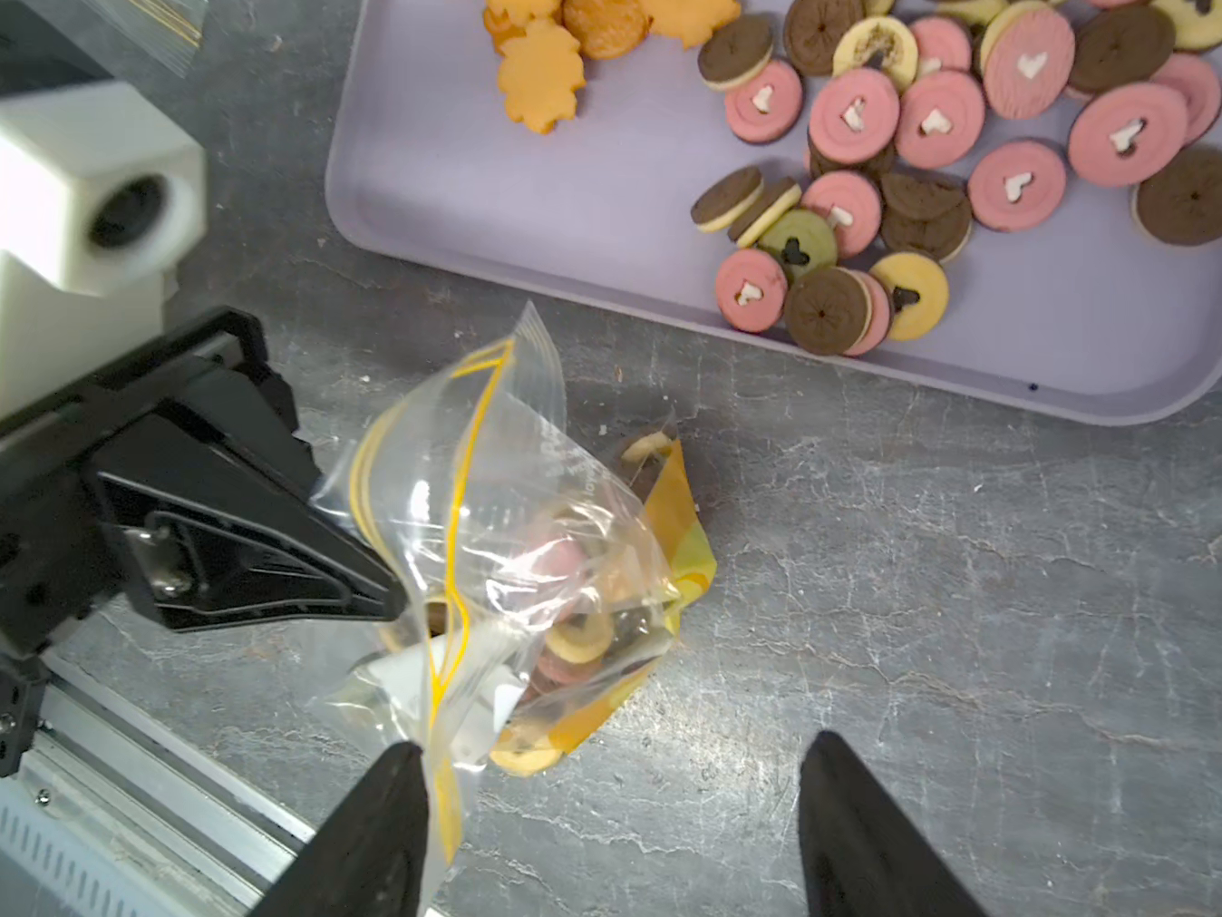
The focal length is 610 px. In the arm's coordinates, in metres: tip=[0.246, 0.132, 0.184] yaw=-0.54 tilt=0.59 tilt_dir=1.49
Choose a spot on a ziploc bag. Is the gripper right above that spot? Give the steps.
Ziploc bag: pixel (506, 526)
Where the gripper would land: (723, 596)
Gap right in the image ≈ -0.041 m
Gap up in the image ≈ 0.035 m
Image right, in the arm's axes = (cos(yaw), sin(yaw)) = (cos(-0.54), sin(-0.54)) = (0.858, -0.514)
Image up, in the arm's axes = (-sin(yaw), cos(yaw)) = (0.514, 0.858)
Move = gap right · image right + gap up · image up = -0.041 · (0.858, -0.514) + 0.035 · (0.514, 0.858) = (-0.017, 0.051) m
Target = tip + move = (0.246, 0.132) + (-0.017, 0.051) = (0.229, 0.183) m
Distance to move = √((-0.017)² + 0.051²) = 0.054 m
Lined up (within 0.02 m)? 0.054 ≥ 0.02, so no
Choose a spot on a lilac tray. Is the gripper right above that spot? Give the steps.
Lilac tray: pixel (1092, 322)
Where the gripper would land: (723, 596)
Gap right in the image ≈ 0.135 m
Gap up in the image ≈ 0.101 m
Image right, in the arm's axes = (cos(yaw), sin(yaw)) = (cos(-0.54), sin(-0.54)) = (0.858, -0.514)
Image up, in the arm's axes = (-sin(yaw), cos(yaw)) = (0.514, 0.858)
Move = gap right · image right + gap up · image up = 0.135 · (0.858, -0.514) + 0.101 · (0.514, 0.858) = (0.168, 0.017) m
Target = tip + move = (0.246, 0.132) + (0.168, 0.017) = (0.414, 0.149) m
Distance to move = √(0.168² + 0.017²) = 0.169 m
Lined up (within 0.02 m)? 0.169 ≥ 0.02, so no
